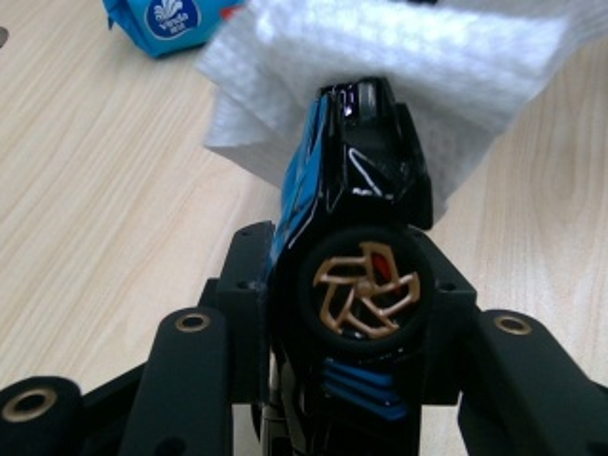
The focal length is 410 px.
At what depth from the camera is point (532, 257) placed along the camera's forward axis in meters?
0.188

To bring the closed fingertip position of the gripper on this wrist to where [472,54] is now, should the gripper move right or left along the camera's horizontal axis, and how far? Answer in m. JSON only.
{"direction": "right", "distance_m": 0.034}

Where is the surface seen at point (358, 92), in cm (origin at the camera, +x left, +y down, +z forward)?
(-1.1, -2.7, 8.3)

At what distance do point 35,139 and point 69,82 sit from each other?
0.055 metres

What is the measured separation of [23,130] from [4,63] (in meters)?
0.091

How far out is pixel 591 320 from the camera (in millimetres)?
172

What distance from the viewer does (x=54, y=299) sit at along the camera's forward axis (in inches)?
8.21

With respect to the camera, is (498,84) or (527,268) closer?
(498,84)

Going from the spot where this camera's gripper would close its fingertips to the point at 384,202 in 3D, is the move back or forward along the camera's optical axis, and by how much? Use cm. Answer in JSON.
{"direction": "back", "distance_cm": 3.7}

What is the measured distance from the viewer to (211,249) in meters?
0.211

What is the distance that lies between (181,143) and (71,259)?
0.092 m

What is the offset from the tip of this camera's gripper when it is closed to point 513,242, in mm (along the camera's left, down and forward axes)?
(-90, 0, 80)

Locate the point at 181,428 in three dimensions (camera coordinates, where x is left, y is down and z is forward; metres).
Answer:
(0.015, 0.024, 0.048)

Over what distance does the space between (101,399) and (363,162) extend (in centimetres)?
6.0

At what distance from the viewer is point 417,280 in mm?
75

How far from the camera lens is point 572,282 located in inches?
7.09

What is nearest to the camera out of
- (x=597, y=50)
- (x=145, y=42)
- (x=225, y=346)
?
(x=225, y=346)

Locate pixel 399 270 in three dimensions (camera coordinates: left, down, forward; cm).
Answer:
(-1.7, 0.8, 7.5)

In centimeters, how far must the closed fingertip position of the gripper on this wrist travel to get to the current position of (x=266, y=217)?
10.7

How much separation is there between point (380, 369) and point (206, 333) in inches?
1.27

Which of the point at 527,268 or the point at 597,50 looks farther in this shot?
the point at 597,50

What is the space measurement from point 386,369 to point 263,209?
152 mm

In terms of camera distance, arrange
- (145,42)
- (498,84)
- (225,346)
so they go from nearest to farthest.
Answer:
(225,346), (498,84), (145,42)

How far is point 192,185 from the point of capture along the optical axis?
0.233 meters

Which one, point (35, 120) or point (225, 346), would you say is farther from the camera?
point (35, 120)

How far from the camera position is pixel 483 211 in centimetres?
20.2

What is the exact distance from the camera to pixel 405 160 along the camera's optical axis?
0.261 ft
